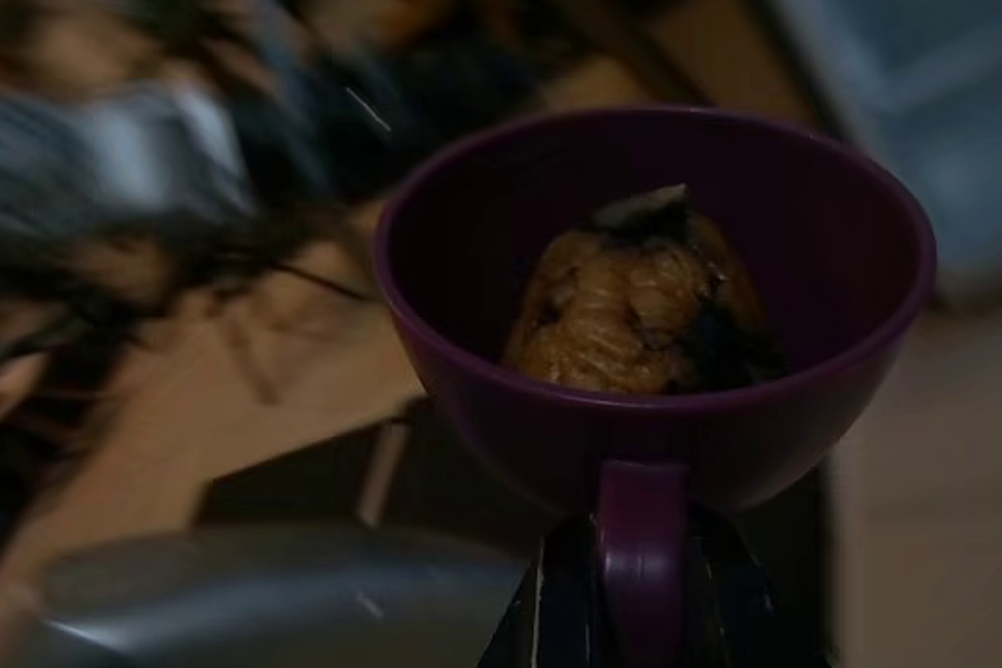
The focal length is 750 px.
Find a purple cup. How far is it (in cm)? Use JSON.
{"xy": [723, 443], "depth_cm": 9.9}
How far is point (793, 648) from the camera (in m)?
0.07
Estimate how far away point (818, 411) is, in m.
0.10
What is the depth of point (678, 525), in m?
0.09
